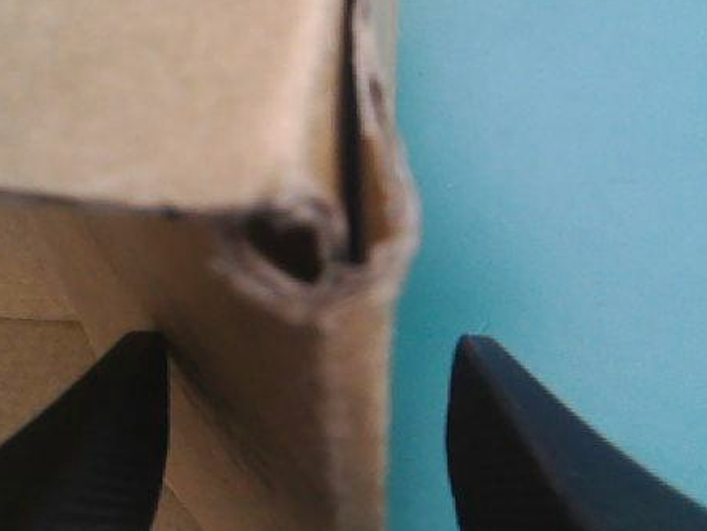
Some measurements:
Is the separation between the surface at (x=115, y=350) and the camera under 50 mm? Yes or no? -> No.
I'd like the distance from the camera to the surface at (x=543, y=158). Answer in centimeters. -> 24.6
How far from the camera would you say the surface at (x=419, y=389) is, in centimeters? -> 25.5
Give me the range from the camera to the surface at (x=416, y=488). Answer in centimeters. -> 25.7
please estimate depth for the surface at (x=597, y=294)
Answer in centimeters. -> 24.9
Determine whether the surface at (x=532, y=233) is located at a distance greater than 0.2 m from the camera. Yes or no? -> Yes.
